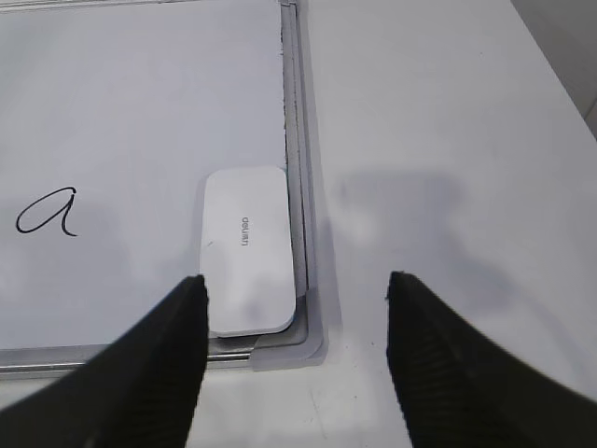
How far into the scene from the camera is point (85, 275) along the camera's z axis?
336 mm

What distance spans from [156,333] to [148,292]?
25.6 centimetres

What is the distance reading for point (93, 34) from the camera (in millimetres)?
519

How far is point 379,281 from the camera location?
1.103 feet

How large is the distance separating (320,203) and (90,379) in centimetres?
30.9

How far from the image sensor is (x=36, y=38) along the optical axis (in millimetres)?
516

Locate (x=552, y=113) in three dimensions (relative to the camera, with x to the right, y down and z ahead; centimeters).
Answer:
(23.6, -8.7, 43.2)

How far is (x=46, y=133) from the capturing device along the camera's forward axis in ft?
1.39

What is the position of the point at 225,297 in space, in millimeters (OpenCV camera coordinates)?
(-48, 57, 289)

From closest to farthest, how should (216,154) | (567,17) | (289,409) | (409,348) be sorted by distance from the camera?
(409,348)
(289,409)
(216,154)
(567,17)

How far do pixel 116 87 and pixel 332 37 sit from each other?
236mm

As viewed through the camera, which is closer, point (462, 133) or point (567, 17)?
point (462, 133)

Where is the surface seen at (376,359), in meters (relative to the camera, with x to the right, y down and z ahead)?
(0.050, 0.101, 0.304)

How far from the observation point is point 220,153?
0.40m

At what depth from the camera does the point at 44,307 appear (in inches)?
12.67

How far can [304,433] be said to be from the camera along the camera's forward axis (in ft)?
0.92

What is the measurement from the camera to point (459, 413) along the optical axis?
7.8 cm

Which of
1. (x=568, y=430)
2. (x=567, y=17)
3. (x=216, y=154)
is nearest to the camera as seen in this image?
(x=568, y=430)

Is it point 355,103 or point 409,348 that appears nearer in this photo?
point 409,348

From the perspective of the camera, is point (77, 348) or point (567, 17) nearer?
point (77, 348)

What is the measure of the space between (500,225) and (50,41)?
501 millimetres

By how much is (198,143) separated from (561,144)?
32.3 centimetres

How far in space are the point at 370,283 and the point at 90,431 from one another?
0.29m
